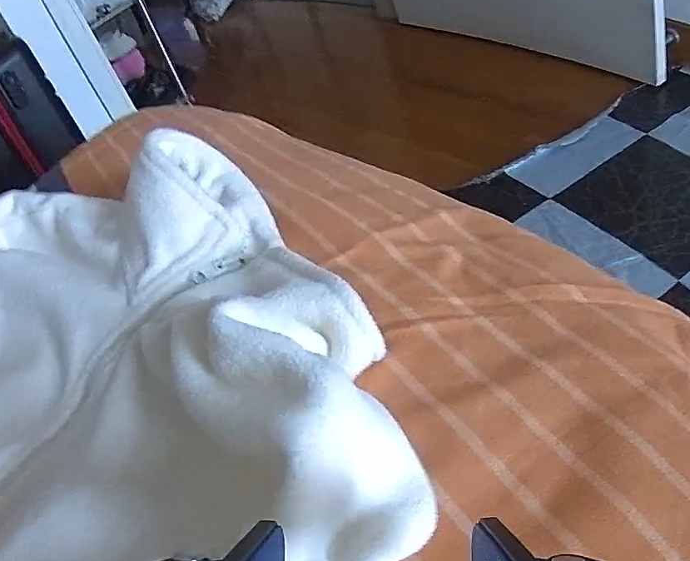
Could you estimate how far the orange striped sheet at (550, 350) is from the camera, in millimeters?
268
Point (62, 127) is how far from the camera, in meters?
1.073
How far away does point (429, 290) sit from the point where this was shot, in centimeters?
31.4
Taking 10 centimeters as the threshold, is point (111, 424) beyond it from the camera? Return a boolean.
true
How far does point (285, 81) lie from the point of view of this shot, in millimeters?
1650
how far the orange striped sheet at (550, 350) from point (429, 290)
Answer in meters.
0.072
